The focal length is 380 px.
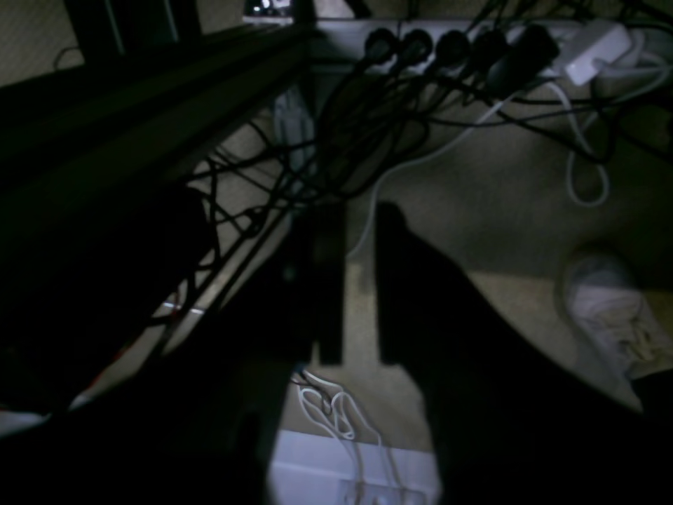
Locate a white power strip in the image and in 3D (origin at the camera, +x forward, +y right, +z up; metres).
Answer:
(340, 45), at (0.571, 0.007, 0.307)

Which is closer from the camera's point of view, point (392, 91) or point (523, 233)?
point (392, 91)

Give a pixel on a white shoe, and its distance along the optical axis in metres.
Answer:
(615, 315), 0.756 metres

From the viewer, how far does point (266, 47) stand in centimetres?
42.3

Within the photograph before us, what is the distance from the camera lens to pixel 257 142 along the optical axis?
2.459 feet

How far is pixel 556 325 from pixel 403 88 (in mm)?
703

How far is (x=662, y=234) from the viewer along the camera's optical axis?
2.475ft

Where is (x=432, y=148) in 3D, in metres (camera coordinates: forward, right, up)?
(0.746, 0.189, 0.204)

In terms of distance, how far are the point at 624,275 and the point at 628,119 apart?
1.025ft

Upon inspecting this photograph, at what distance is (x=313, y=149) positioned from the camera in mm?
664

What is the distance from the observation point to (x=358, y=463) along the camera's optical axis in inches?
49.59

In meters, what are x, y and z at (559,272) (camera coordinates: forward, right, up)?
(0.841, 0.504, -0.045)

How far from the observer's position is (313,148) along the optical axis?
664 mm

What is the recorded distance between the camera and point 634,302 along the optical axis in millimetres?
753

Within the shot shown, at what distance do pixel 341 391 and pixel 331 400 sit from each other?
0.191 ft

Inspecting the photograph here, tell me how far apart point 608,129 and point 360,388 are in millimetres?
876

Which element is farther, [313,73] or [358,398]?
[358,398]

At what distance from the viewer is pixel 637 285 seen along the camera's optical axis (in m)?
0.768
